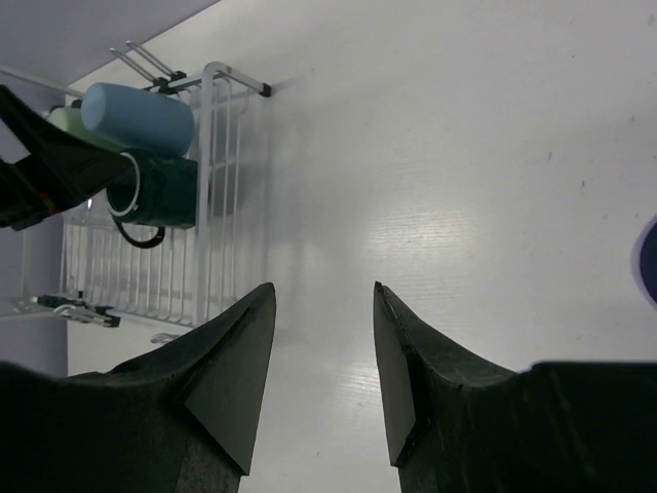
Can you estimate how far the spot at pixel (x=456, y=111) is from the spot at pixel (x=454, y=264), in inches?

That's roughly 5.7 inches.

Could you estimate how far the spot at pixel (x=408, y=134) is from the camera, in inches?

Estimated at 16.0 inches.

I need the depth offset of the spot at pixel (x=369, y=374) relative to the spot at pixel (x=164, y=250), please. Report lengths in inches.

Around -7.1 inches, I think.

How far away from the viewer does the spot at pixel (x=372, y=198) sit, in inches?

Approximately 16.7 inches.

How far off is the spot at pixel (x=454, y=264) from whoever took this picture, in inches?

Around 14.9 inches.

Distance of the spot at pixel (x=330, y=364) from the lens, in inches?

About 17.5 inches.

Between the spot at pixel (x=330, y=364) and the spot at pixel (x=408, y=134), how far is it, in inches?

roughly 10.2 inches

